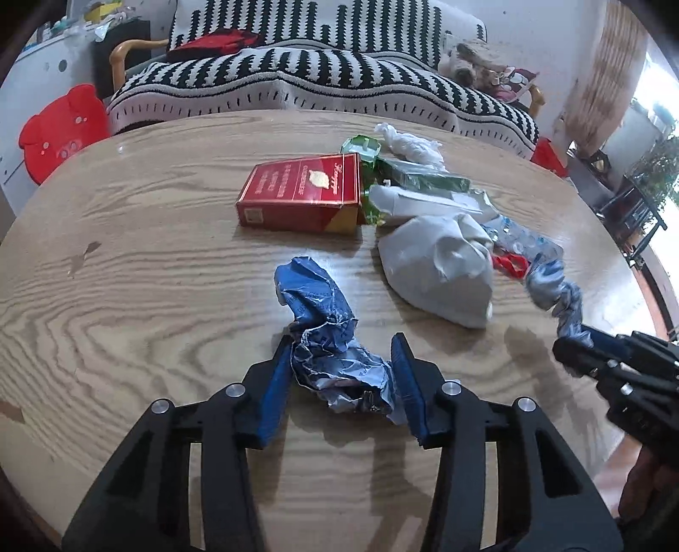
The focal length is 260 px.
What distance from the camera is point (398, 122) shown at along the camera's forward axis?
0.37 meters

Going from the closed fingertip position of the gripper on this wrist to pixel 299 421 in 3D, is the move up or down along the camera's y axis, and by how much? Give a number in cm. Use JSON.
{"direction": "down", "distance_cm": 3.9}

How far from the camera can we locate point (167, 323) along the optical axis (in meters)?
0.13

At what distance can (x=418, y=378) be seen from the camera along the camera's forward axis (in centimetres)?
8.5

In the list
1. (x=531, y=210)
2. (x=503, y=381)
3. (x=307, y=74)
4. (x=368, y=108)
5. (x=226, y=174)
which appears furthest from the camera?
(x=368, y=108)

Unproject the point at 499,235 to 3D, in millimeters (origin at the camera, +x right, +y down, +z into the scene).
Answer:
(147, -37, 206)

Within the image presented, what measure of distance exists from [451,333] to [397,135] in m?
0.24

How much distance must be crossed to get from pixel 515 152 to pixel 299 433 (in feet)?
3.79

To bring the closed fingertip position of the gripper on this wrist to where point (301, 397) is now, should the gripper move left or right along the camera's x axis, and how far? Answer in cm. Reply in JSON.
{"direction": "left", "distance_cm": 2.0}

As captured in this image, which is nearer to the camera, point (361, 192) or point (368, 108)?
point (361, 192)

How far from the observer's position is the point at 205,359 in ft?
0.41

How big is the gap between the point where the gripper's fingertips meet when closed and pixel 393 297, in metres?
0.05

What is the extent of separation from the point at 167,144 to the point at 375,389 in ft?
1.18

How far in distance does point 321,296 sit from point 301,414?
6.3 centimetres

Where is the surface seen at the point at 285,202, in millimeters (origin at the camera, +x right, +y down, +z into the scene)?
(-37, -49, 169)

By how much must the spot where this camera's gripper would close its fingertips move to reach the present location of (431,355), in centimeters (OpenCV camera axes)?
(5.6, 1.4, 1.6)

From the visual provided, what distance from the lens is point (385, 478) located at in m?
0.10

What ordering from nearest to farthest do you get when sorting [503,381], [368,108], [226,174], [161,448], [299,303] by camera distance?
[161,448]
[299,303]
[503,381]
[226,174]
[368,108]

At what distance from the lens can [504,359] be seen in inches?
5.90

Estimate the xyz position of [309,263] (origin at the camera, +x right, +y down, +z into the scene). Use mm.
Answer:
(-15, -6, 124)

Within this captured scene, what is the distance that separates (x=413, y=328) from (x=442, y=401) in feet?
0.28

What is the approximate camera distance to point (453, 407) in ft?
0.22

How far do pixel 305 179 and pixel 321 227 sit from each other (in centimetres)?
3.8

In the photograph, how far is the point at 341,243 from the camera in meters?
0.19

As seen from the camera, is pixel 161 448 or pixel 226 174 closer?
pixel 161 448

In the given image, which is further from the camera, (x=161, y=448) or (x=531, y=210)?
(x=531, y=210)

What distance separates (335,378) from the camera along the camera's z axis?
101 millimetres
